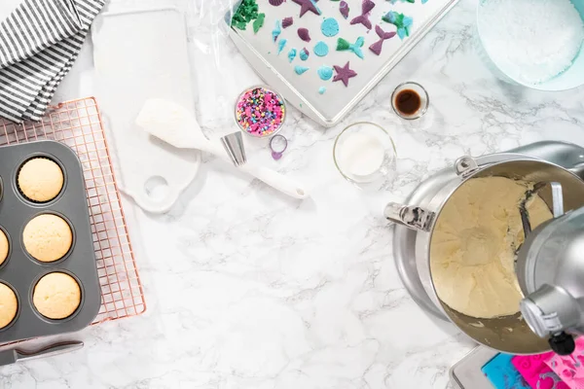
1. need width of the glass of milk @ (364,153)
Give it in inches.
3.5 inches.
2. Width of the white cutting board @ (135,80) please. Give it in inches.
5.1 inches.
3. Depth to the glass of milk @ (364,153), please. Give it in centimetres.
121.4 centimetres.
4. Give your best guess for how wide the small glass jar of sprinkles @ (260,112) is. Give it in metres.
0.074 metres.
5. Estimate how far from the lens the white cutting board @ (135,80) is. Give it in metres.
1.196 metres.
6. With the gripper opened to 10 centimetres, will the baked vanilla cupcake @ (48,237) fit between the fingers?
Yep.
